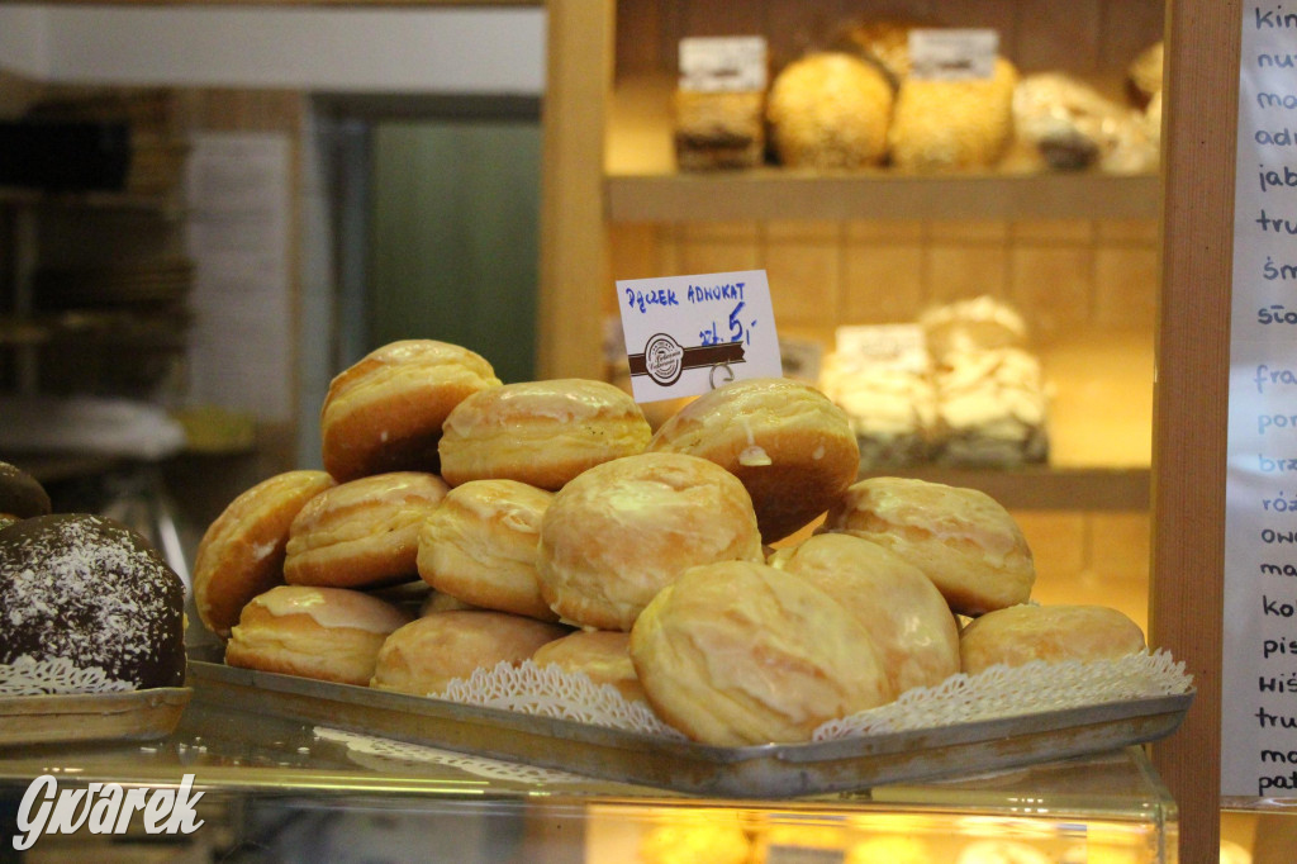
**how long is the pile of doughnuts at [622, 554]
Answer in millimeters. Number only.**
393

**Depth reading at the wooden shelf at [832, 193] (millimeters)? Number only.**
1577

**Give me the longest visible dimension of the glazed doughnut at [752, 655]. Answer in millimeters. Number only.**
94

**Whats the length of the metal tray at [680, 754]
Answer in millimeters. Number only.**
367

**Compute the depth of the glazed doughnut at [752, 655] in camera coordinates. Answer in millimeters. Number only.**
693

